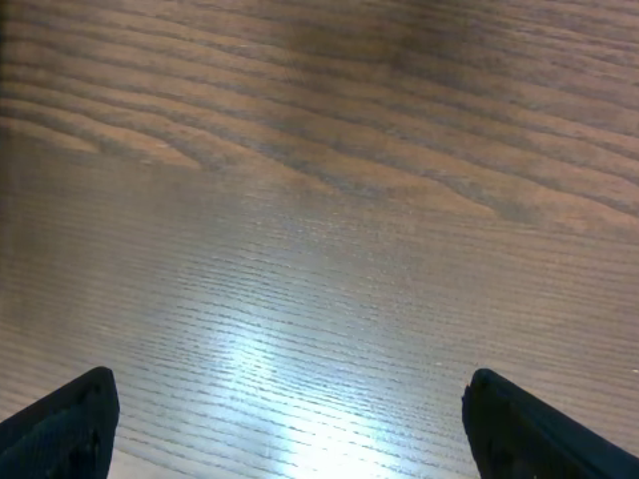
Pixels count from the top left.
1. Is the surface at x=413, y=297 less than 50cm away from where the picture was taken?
Yes.
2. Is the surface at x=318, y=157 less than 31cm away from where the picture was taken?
Yes.
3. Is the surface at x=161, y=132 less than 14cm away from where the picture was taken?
No.
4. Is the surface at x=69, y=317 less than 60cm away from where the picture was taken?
Yes.
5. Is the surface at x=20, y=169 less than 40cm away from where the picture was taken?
Yes.
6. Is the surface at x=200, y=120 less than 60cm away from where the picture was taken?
Yes.
